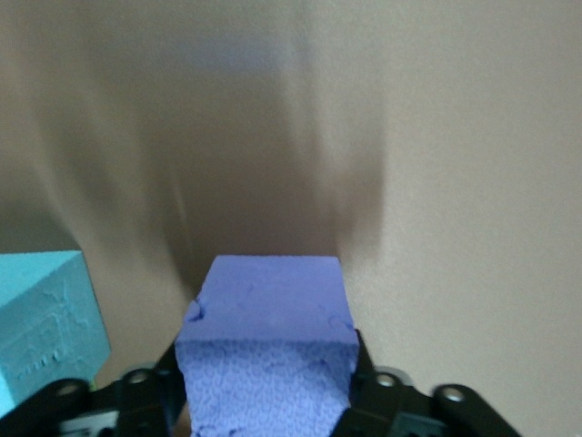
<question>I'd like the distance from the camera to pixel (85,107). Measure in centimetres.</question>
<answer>~14.8 cm</answer>
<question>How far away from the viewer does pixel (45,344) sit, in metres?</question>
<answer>~0.143 m</answer>
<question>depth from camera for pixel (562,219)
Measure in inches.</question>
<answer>~6.4 in</answer>
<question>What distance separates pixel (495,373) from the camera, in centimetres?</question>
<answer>~19.2 cm</answer>
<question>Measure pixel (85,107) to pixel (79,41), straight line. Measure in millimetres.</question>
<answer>~25 mm</answer>
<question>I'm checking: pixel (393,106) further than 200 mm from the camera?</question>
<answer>no</answer>
